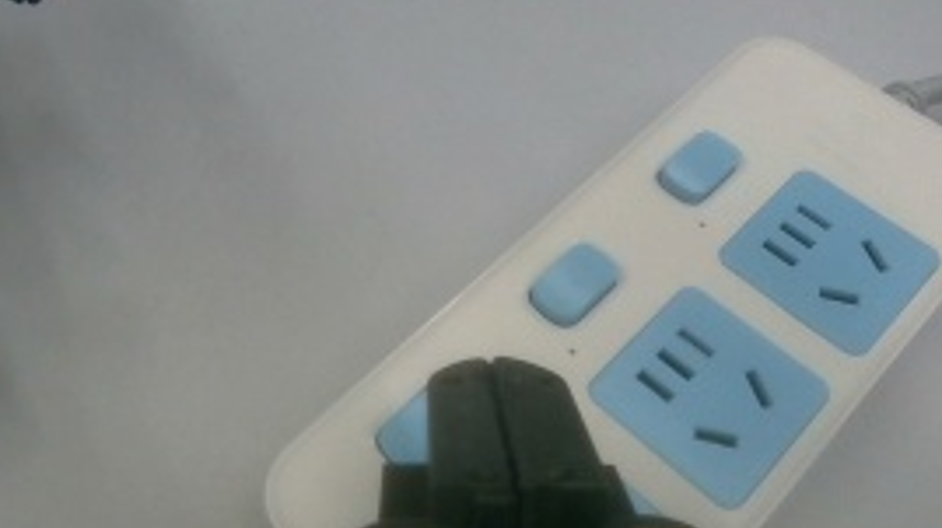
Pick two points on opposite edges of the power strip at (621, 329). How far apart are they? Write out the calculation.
Actual span ≈ 7.0 cm
Edges: (535, 232), (776, 504)
Span in the image = √((776 - 535)² + (504 - 232)²) = 363 px
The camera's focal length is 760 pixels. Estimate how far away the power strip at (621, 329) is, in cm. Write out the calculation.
Depth = focal length · actual span / span in the image = 760 · 7.0 / 363 = 14.7 cm
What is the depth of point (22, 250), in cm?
18.7
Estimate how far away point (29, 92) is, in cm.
20.8
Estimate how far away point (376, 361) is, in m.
0.176
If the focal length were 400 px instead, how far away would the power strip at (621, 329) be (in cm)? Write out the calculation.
Depth = focal length · actual span / span in the image = 400 · 7.0 / 363 = 7.7 cm
